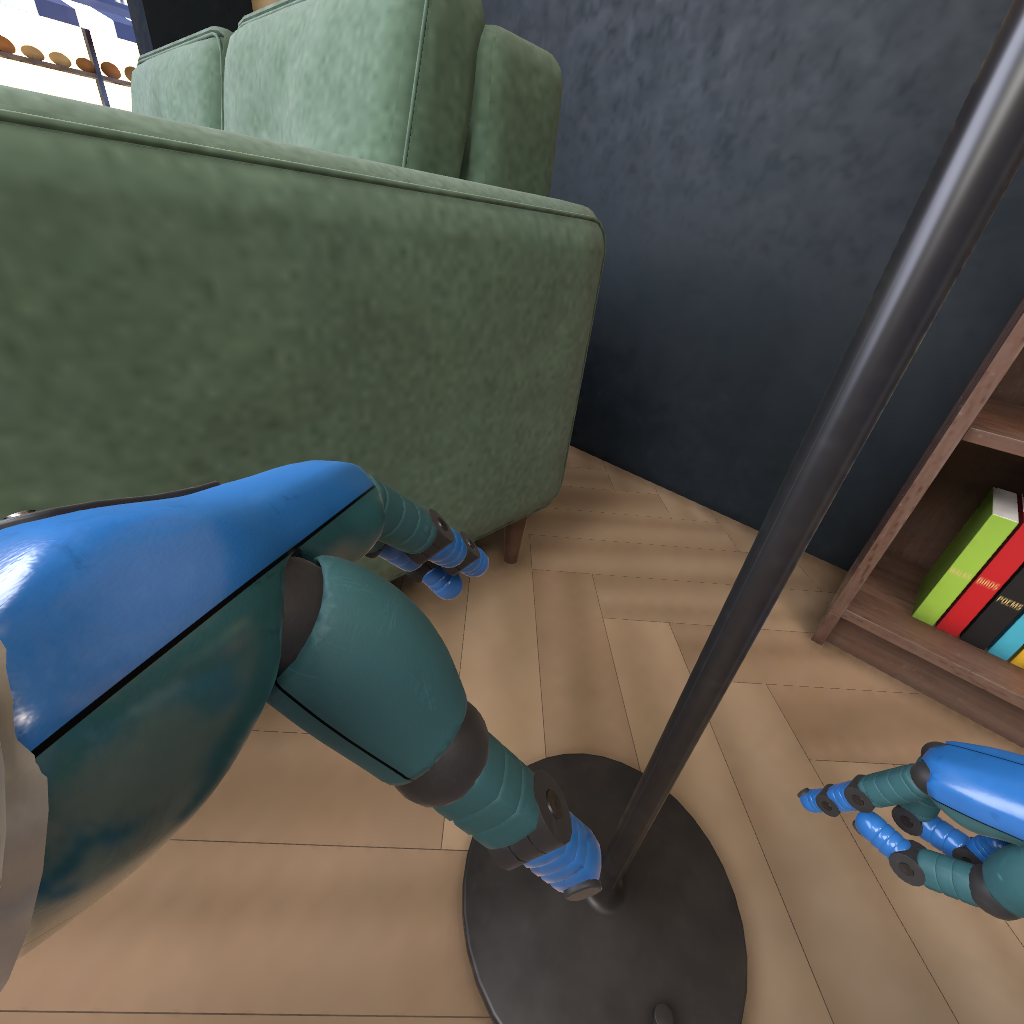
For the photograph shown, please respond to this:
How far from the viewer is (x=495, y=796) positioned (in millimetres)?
98

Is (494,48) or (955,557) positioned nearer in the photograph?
(494,48)

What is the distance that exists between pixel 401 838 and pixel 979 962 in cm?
58.9

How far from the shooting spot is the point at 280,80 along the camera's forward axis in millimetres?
623

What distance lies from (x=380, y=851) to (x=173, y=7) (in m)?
2.85

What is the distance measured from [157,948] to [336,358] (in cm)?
53.9

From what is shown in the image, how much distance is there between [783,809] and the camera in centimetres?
55.4

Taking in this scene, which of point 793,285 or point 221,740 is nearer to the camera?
point 221,740

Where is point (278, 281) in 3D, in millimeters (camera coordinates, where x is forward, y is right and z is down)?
(349, -179, -177)

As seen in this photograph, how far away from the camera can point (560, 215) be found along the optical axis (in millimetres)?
546

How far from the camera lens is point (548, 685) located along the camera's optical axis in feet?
2.20

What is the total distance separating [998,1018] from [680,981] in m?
0.30

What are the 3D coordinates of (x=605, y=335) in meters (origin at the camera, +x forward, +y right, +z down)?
(1.238, 0.255, -0.481)

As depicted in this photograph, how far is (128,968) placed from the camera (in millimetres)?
384

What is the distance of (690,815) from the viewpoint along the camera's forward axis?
1.726ft

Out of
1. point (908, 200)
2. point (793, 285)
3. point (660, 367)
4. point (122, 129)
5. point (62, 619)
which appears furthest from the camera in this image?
point (660, 367)

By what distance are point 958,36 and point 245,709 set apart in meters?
1.19

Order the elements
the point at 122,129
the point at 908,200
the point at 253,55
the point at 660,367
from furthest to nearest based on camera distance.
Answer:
the point at 660,367 → the point at 908,200 → the point at 253,55 → the point at 122,129

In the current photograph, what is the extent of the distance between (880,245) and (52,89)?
9.48 meters

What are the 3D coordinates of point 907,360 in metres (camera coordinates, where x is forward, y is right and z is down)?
(0.174, 0.151, -0.058)

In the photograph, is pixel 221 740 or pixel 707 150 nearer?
pixel 221 740

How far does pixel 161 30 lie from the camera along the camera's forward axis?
1.74m

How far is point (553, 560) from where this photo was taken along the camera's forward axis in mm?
927
